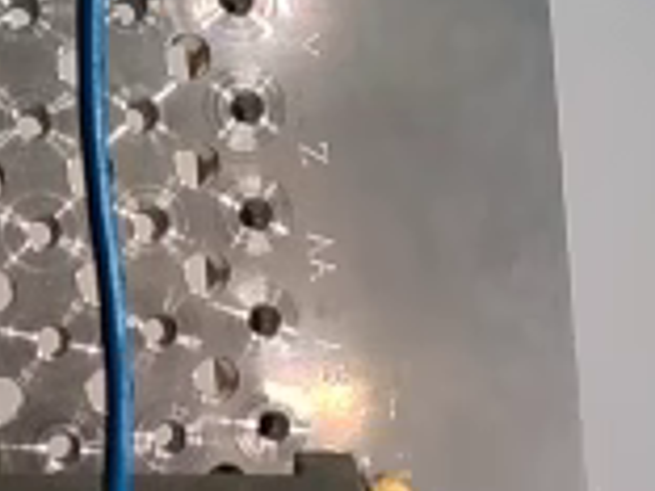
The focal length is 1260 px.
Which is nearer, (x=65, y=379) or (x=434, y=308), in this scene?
(x=65, y=379)

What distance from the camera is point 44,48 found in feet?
0.748

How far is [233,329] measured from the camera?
0.235 m

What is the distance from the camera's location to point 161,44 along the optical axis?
23.5 centimetres

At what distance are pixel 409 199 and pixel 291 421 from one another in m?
0.048

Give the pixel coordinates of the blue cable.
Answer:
[102, 174]

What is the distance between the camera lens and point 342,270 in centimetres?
24.3

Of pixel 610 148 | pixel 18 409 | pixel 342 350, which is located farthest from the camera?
pixel 610 148

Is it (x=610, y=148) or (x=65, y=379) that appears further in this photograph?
(x=610, y=148)

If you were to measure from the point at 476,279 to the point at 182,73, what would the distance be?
6.9 centimetres

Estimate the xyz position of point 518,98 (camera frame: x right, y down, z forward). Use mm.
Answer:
(36, -28, 256)

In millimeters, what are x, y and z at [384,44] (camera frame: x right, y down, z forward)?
(10, -38, 248)

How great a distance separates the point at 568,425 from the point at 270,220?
0.235 feet

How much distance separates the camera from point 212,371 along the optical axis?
0.234 m

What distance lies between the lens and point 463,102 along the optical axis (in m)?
0.253

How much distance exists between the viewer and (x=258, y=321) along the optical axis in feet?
0.780

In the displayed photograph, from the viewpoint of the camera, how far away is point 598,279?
277mm

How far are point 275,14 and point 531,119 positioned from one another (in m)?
0.054
